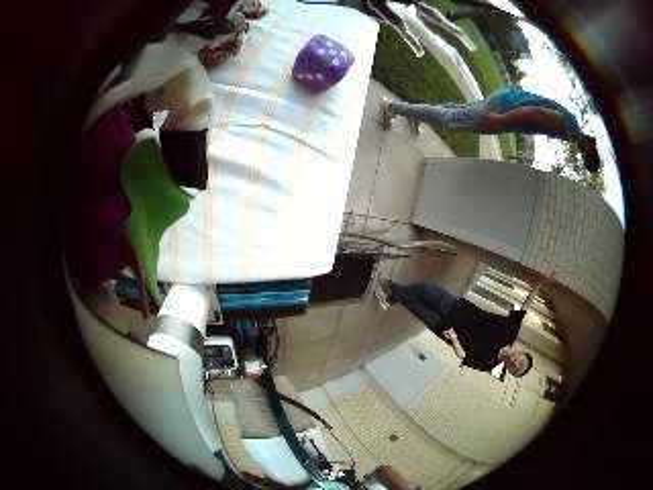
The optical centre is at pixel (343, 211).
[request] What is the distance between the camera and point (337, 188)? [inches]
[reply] 11.1 in.
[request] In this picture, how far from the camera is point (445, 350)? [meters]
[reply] 2.513 m.
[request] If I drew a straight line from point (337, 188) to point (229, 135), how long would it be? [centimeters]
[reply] 20.0 cm.
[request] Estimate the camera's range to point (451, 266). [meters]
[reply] 2.742 m.
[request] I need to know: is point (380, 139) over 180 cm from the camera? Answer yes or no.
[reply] No.
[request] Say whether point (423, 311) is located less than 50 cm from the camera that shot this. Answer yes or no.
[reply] No.
